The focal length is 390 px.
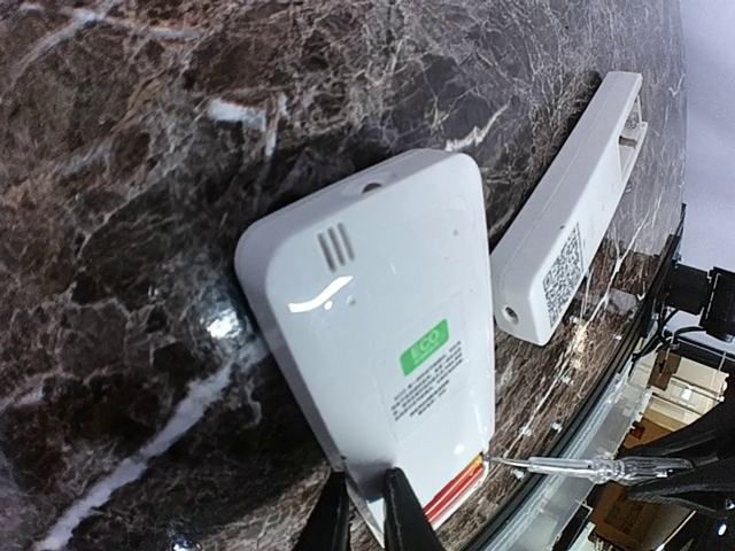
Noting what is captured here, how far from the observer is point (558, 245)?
0.360 feet

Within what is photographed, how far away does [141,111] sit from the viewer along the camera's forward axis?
5.3 centimetres

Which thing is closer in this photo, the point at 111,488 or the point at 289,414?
the point at 111,488

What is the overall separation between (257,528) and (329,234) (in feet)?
0.282

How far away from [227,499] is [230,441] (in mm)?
19

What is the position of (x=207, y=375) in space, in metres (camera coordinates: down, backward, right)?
(0.020, -0.073, -0.030)

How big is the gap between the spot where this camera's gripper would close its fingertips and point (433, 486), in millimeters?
29

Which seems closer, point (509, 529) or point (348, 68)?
point (348, 68)

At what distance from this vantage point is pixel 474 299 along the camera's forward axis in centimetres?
9.2

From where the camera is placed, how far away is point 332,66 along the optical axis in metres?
0.072

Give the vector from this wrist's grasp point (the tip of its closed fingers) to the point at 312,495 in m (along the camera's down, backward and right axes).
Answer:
(0.010, -0.010, -0.015)

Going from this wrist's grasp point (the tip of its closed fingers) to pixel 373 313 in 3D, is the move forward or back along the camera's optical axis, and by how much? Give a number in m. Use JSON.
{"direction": "back", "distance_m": 0.020}

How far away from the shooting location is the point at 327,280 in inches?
2.55

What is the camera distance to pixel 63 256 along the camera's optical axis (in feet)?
0.167

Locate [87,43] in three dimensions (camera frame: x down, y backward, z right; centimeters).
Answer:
(-3.6, -4.4, -4.2)

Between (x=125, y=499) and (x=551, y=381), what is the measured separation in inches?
8.45

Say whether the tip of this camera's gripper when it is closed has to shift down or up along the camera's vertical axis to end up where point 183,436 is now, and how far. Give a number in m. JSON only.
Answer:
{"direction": "up", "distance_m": 0.021}

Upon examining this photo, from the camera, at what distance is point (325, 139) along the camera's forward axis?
0.076 meters

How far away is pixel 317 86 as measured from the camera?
0.071 meters

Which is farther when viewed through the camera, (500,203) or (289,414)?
(500,203)

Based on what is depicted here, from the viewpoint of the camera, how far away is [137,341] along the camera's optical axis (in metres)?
0.062

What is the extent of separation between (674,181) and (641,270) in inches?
7.35

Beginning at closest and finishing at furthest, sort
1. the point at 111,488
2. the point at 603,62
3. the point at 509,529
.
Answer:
the point at 111,488
the point at 603,62
the point at 509,529

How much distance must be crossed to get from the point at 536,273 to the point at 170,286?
94mm

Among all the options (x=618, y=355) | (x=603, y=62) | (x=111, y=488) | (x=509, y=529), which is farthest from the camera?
(x=618, y=355)

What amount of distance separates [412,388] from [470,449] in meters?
0.049

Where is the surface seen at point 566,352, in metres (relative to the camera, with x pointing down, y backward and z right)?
(0.045, -0.208, 0.124)
